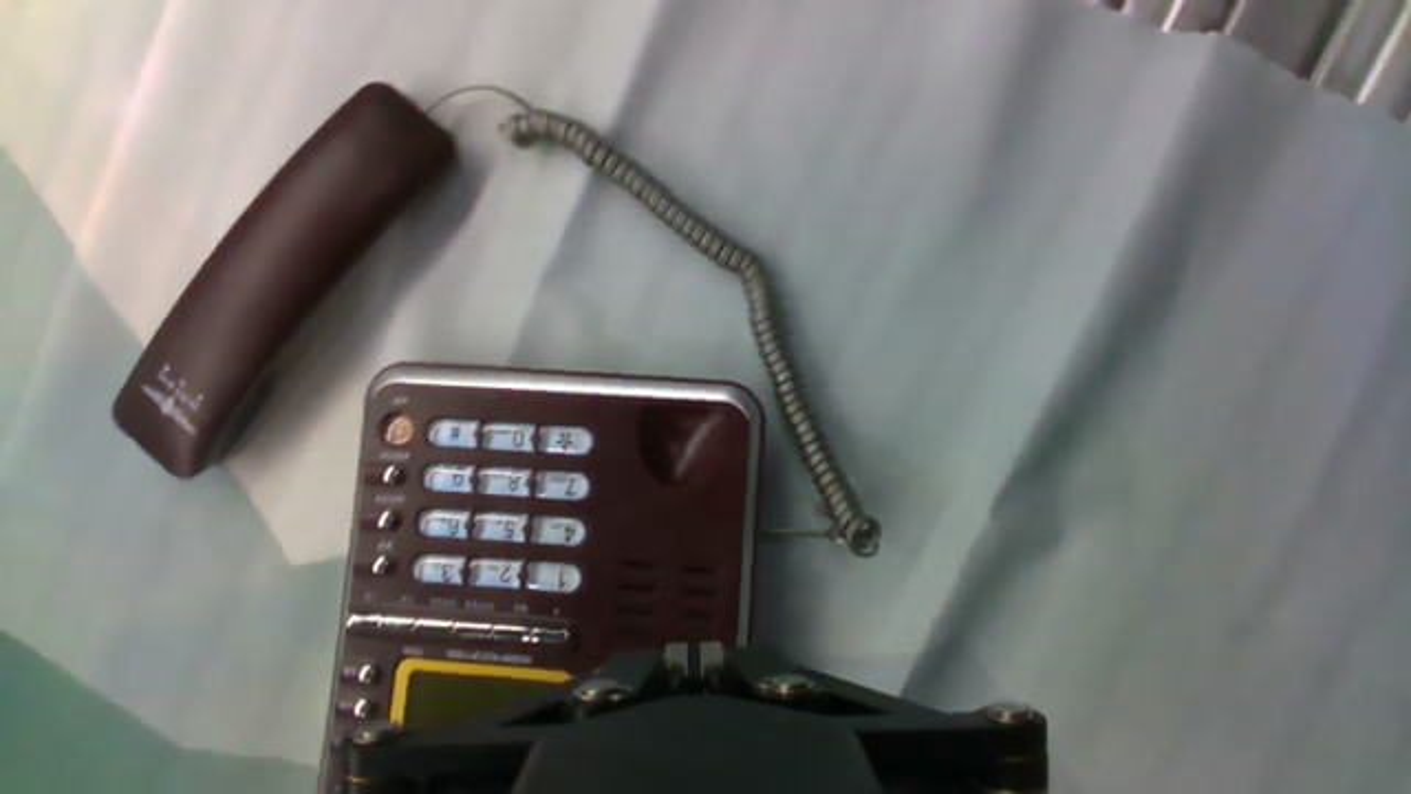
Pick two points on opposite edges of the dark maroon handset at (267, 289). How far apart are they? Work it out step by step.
Real span ≈ 17.4 cm
Endpoints: (142, 447), (414, 105)
Span in pixels = √((414 − 142)² + (447 − 105)²) = 437 px
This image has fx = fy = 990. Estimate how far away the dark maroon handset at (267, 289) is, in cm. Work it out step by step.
Depth = focal length × real span ÷ span in pixels = 990 × 17.4 ÷ 437 = 39.4 cm
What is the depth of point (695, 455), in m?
0.38
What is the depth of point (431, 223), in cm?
41.8
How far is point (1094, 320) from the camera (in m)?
0.41
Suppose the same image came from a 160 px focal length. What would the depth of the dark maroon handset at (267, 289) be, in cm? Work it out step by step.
Depth = focal length × real span ÷ span in pixels = 160 × 17.4 ÷ 437 = 6.4 cm
